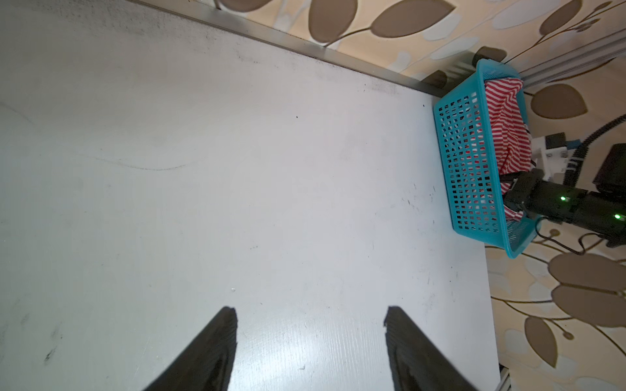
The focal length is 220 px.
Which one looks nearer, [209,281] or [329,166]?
[209,281]

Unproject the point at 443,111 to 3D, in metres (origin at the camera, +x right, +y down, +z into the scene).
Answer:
(0.279, -0.166, 0.465)

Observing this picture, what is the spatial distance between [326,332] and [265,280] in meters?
0.116

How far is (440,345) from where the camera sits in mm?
439

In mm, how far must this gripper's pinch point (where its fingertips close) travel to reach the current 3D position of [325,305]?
220

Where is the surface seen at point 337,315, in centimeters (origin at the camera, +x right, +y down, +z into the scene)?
(3.4, 15.7, 30.4)

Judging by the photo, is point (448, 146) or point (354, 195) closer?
point (354, 195)

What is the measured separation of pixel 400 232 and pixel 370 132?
0.176 meters

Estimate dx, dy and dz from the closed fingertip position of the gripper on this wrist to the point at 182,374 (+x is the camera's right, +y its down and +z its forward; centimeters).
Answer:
(-3.5, -0.5, -3.4)

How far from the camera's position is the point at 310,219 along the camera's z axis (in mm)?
292

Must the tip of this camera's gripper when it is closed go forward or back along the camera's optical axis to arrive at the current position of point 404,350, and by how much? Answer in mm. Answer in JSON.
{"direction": "back", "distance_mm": 18}

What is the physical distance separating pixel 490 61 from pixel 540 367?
721 millimetres

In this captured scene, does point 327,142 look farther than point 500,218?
No

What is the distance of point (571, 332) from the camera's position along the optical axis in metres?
0.519

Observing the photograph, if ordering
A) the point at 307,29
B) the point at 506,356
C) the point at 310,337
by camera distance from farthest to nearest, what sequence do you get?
the point at 506,356, the point at 307,29, the point at 310,337

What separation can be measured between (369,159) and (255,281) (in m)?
0.246

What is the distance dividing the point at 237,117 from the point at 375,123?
23.7 centimetres

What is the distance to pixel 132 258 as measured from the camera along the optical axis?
0.190 meters

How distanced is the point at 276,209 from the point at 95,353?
0.189 meters

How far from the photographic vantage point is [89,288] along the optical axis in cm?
17.4

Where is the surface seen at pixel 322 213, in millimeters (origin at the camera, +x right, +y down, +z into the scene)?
(14, 24, 304)

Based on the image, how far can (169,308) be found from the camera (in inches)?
7.92

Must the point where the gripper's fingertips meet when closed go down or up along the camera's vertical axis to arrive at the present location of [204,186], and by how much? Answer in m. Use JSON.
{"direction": "up", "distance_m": 0.059}

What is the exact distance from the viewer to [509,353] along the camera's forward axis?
0.615m

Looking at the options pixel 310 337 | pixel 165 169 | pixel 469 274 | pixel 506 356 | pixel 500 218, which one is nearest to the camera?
pixel 165 169

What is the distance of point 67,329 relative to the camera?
0.544ft

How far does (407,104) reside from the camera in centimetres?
43.7
